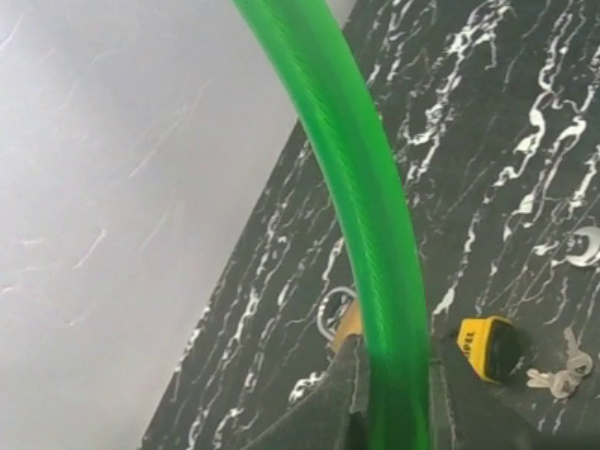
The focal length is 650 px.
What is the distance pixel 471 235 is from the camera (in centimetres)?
56.8

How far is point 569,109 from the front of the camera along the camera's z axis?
1.772ft

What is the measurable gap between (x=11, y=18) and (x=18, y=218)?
21.6 cm

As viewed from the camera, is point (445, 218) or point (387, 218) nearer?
point (387, 218)

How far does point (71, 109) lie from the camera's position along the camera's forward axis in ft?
2.658

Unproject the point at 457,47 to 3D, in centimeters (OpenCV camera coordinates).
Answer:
(17.1, -19.1, 69.5)

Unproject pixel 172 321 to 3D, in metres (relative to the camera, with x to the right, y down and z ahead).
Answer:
(-0.165, 0.130, 0.906)

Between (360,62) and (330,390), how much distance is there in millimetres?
765

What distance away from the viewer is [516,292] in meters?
0.505

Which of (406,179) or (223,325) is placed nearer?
(406,179)

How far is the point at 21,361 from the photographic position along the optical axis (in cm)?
83.8

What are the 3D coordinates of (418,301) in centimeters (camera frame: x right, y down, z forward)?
(2.2, 1.4, 12.0)

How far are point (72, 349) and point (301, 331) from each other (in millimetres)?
328

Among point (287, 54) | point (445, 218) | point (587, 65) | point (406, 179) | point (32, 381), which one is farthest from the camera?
point (32, 381)

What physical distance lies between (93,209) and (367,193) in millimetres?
776

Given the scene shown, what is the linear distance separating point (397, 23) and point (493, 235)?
14.36 inches

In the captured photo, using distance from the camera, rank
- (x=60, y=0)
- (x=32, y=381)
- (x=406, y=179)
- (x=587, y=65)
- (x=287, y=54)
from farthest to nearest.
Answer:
(x=32, y=381) > (x=60, y=0) > (x=406, y=179) > (x=587, y=65) > (x=287, y=54)

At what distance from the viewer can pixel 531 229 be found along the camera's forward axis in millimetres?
520

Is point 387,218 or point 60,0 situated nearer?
point 387,218

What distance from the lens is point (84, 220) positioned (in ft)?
2.765

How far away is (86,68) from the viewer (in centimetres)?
81.0

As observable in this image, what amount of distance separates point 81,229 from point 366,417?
790 millimetres

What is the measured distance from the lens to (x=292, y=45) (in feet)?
0.342
